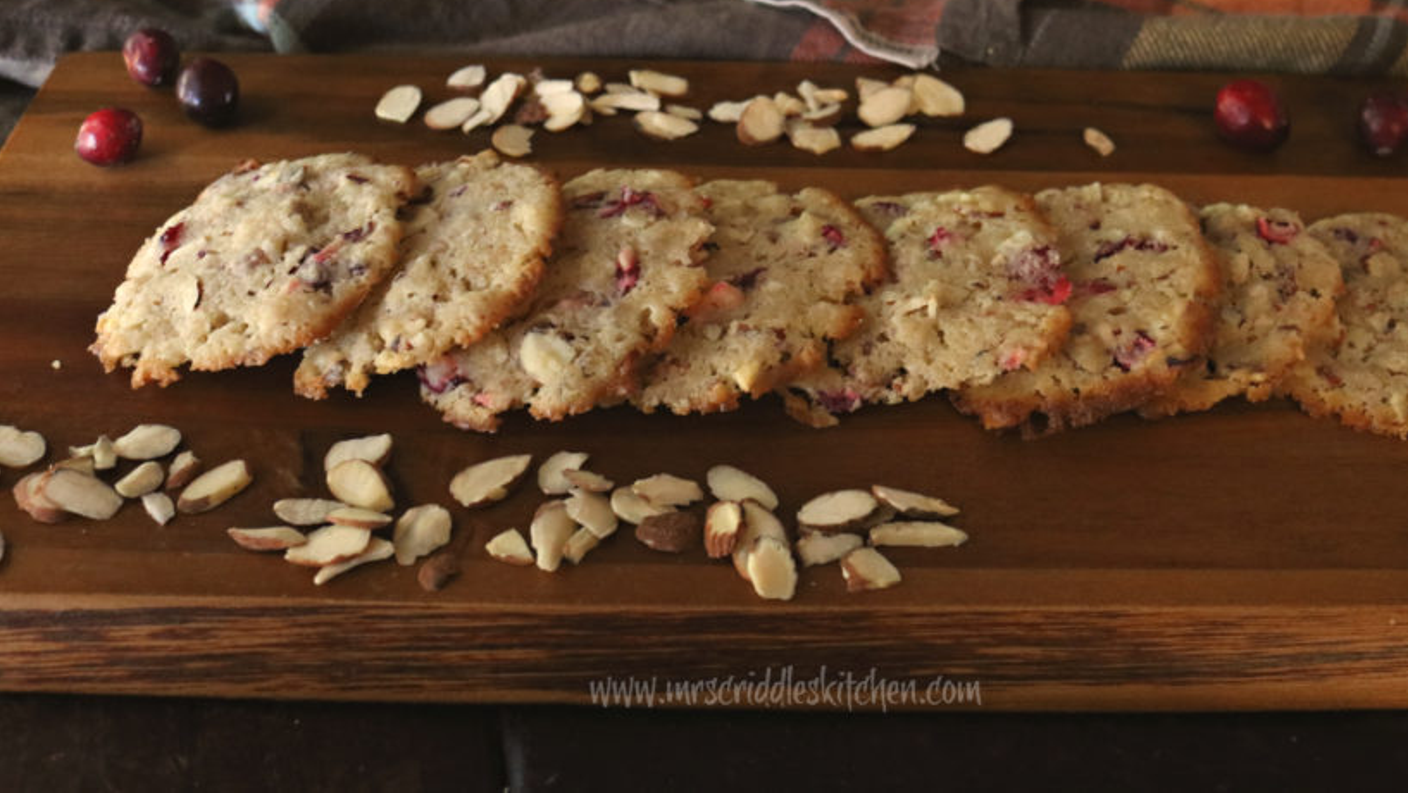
<question>depth from camera for the cookie at 257,268
Round it.</question>
<answer>50cm.</answer>
<question>Need the cookie at 257,268's length. Round it.</question>
<answer>8cm.</answer>
<question>Tell me how far into the scene the row of cookies sits, measured from the camera. Round it.</question>
<answer>50cm.</answer>
